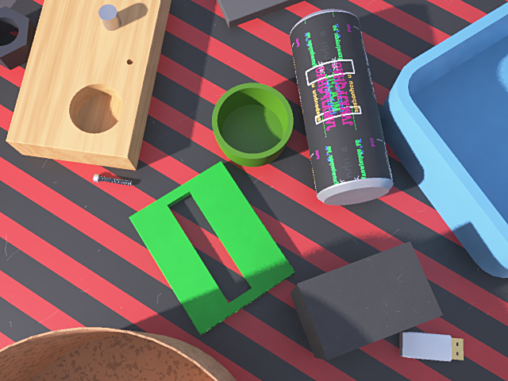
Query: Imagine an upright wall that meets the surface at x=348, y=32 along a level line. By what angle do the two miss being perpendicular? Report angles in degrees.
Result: ~25°
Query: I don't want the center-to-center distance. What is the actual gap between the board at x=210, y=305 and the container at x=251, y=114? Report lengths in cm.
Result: ~0.6 cm
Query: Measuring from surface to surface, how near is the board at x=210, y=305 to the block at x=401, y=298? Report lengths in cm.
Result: ~1.0 cm
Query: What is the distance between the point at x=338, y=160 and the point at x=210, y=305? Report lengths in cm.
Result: ~13.2 cm
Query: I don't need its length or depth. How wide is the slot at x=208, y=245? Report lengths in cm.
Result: ~1.9 cm
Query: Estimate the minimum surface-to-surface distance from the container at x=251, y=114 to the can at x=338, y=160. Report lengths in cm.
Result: ~0.8 cm
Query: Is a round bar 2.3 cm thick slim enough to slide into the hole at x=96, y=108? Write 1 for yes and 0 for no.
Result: 1
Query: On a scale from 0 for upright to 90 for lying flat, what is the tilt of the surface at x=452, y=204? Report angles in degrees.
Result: ~0°
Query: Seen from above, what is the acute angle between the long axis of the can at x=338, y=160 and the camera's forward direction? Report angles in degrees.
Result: ~9°
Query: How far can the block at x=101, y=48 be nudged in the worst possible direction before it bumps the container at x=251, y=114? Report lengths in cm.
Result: ~5.3 cm
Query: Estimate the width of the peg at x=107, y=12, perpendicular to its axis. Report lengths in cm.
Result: ~1.3 cm
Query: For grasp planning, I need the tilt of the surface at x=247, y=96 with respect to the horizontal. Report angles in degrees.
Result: ~85°
